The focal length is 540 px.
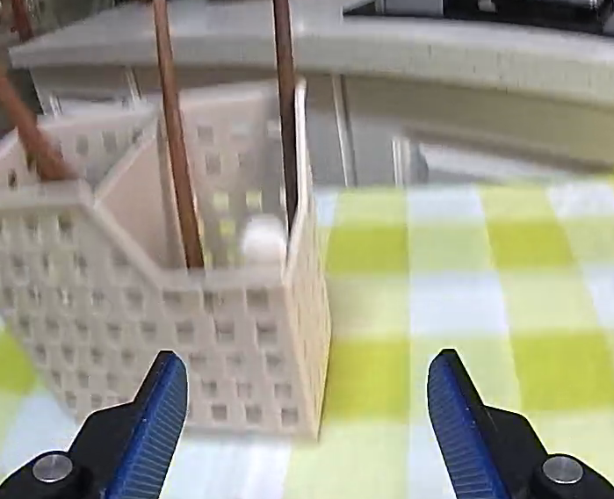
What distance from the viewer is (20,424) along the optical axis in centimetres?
27.6

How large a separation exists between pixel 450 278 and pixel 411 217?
0.247 feet

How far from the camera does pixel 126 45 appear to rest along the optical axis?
0.717 m

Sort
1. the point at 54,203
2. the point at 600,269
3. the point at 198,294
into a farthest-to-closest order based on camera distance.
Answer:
1. the point at 600,269
2. the point at 198,294
3. the point at 54,203

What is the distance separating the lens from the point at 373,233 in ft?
1.265

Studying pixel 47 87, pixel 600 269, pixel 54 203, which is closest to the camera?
pixel 54 203

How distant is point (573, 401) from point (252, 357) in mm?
161

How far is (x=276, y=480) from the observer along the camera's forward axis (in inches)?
9.28

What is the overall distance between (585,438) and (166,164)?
23.9cm

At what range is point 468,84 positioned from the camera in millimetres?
471

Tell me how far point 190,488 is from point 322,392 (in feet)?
0.266

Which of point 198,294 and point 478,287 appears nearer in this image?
point 198,294

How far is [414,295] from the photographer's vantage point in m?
0.327

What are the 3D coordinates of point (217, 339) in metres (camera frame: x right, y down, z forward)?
(-0.035, 0.035, 0.210)

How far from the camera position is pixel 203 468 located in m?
0.245

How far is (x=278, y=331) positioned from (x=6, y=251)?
0.116 metres

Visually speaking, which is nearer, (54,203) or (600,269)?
(54,203)

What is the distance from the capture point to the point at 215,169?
25.0cm

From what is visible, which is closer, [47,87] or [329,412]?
[329,412]

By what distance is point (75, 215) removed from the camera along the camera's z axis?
180 mm

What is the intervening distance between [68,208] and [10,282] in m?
0.061

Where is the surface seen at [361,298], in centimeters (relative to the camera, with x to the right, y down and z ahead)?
(3.3, 3.0, 33.2)

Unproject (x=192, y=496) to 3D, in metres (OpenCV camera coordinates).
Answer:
(-0.053, 0.116, 0.232)
